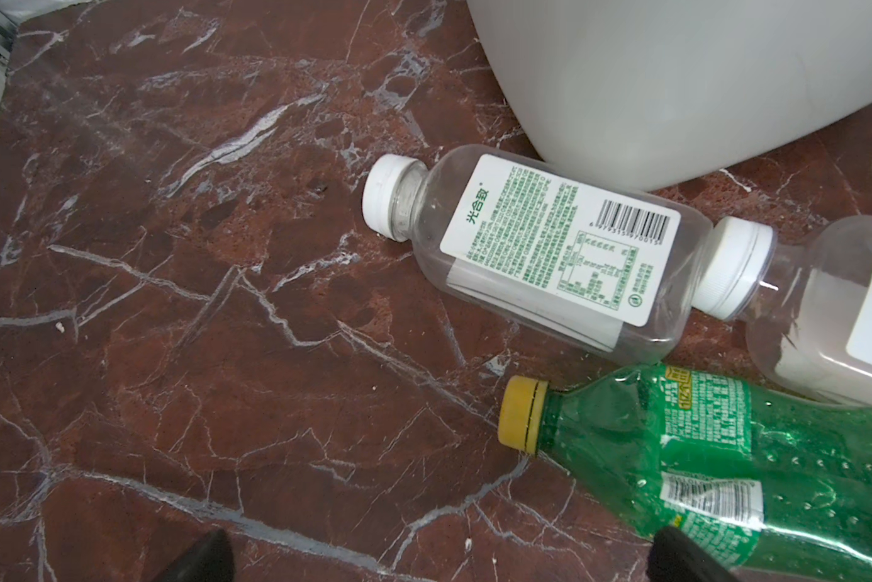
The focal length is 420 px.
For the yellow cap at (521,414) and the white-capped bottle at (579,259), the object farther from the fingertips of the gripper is the white-capped bottle.
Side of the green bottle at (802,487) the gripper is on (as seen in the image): left
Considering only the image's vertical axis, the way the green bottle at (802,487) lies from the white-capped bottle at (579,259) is down.
